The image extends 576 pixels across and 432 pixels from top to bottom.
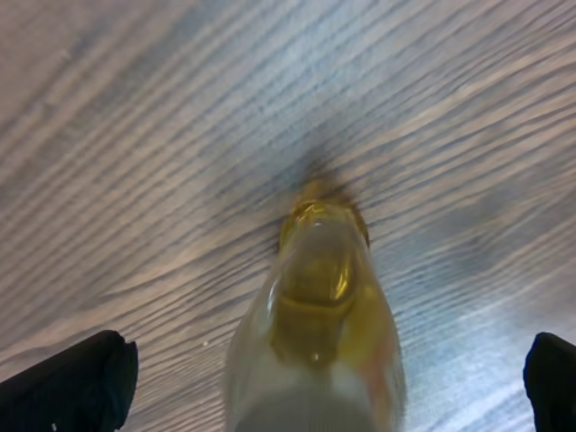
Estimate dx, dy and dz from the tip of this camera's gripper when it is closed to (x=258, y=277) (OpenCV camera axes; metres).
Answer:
(-0.022, 0.000, 0.125)

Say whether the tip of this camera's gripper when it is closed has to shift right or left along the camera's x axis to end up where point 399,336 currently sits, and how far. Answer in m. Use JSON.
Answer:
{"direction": "right", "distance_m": 0.057}

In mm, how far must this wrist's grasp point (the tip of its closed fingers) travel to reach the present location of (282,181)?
124

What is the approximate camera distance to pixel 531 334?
0.208 metres

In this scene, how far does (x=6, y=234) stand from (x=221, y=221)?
12.5cm

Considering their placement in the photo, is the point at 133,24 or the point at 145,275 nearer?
the point at 133,24

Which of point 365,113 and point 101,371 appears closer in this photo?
point 101,371

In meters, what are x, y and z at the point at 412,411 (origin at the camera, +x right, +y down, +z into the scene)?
(0.074, 0.116, 0.226)

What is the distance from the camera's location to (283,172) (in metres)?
0.206

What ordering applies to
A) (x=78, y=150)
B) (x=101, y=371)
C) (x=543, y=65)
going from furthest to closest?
(x=78, y=150)
(x=543, y=65)
(x=101, y=371)

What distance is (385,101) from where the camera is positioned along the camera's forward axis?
0.193 meters

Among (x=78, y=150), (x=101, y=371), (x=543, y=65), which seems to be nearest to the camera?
(x=101, y=371)

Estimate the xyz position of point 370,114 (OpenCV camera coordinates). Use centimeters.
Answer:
(4.2, -5.1, 19.5)

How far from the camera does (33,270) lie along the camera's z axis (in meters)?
0.234

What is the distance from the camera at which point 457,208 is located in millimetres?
199

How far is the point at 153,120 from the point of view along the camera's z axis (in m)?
0.209

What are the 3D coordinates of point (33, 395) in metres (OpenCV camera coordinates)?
(-0.042, 0.030, 0.068)

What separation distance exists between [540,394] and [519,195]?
137 mm

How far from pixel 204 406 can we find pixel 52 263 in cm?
12.3

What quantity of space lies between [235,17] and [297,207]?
0.324ft

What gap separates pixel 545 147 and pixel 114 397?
0.689ft

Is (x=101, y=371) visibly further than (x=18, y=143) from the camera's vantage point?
No

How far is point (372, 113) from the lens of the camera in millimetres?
195

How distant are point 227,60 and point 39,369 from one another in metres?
0.164

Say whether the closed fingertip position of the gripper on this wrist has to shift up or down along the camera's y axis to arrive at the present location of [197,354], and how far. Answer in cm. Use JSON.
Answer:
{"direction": "down", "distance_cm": 4.8}

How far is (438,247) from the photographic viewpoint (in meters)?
0.205

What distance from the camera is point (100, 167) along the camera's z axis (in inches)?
8.54
